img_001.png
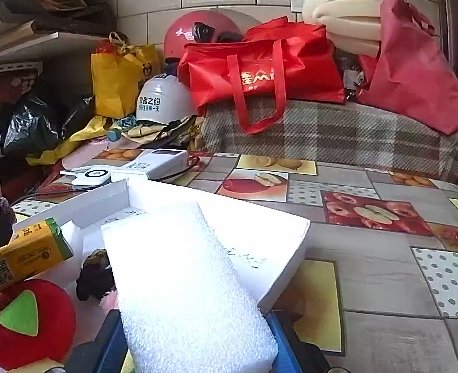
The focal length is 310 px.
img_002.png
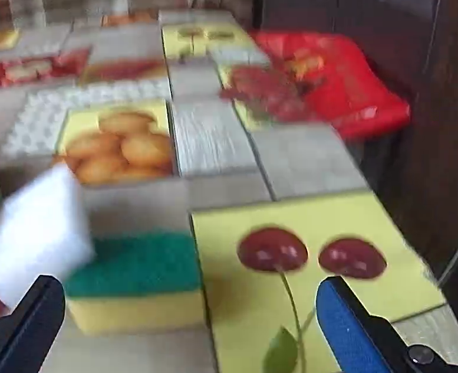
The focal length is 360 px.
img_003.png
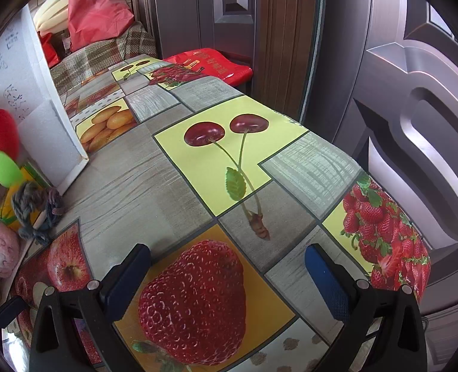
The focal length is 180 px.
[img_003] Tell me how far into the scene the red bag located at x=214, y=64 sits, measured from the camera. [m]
Roughly 0.535 m.
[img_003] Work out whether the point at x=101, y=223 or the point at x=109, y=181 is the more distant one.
Probably the point at x=109, y=181.
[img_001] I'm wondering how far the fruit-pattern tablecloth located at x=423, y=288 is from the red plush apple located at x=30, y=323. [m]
Close to 0.323 m.
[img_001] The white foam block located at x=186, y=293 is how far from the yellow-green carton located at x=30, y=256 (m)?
Around 0.129 m.
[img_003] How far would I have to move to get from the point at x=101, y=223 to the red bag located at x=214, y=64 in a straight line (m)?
Estimated: 0.613 m.
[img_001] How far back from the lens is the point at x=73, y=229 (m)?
Depth: 0.237 m.
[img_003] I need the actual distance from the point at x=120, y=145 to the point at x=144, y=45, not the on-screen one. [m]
The distance is about 0.606 m.
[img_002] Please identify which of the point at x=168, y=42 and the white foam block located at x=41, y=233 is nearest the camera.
Looks like the white foam block located at x=41, y=233.
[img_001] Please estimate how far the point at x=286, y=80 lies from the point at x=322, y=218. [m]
Somewhere around 0.406 m.
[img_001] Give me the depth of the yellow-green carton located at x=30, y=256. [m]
Roughly 0.167 m.
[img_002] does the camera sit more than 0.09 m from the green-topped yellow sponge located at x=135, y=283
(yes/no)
yes
